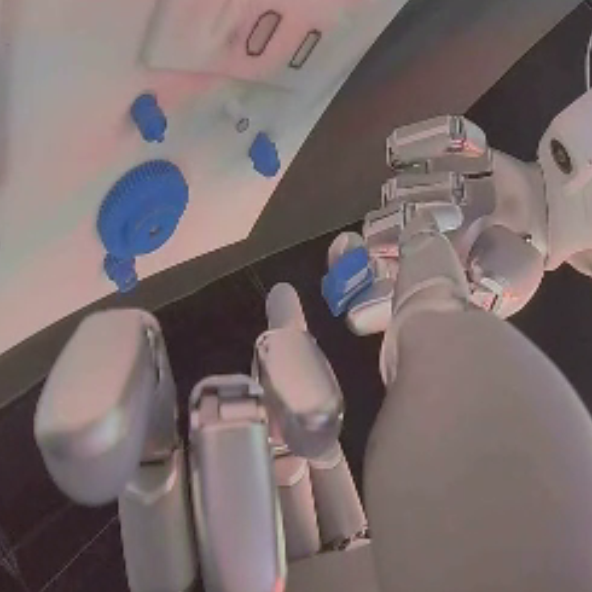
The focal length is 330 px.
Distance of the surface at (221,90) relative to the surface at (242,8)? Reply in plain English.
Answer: Looks like 2.0 in.
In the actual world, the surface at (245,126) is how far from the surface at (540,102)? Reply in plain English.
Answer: Around 23.8 in.
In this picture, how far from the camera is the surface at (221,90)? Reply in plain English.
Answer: 7.2 in from the camera.
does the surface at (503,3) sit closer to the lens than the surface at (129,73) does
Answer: no
